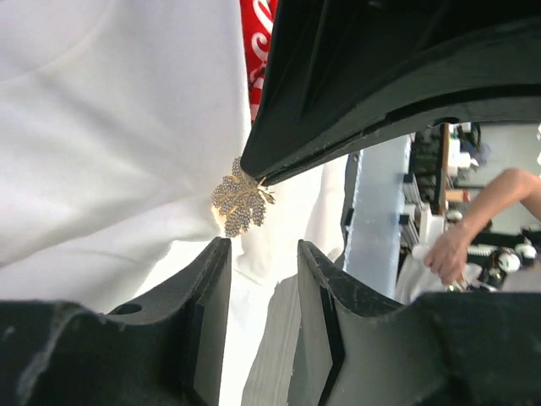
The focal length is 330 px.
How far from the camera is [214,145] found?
0.215 m

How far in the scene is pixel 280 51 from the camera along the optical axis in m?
0.132

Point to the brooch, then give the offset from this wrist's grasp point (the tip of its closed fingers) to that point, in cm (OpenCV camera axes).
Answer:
(241, 205), offset (-1.1, -1.8, 0.9)

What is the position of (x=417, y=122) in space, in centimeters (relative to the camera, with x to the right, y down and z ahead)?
(5.0, -2.8, 11.2)

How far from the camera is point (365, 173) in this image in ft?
1.810

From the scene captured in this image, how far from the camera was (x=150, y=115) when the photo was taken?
17.4 cm

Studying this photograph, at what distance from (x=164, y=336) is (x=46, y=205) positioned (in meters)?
0.110

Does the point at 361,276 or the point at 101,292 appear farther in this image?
the point at 361,276

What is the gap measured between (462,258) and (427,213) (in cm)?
17.8

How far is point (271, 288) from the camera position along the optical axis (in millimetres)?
247

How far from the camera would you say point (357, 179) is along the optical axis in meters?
0.512

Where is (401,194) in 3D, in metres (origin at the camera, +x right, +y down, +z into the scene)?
(0.334, -0.028, 0.852)

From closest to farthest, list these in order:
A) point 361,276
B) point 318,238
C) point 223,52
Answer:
point 223,52
point 318,238
point 361,276

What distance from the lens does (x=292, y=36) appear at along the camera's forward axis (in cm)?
13.0

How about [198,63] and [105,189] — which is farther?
[198,63]

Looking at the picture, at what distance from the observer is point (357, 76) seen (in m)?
0.108

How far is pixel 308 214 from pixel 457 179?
319.3cm

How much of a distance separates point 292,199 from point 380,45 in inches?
8.76
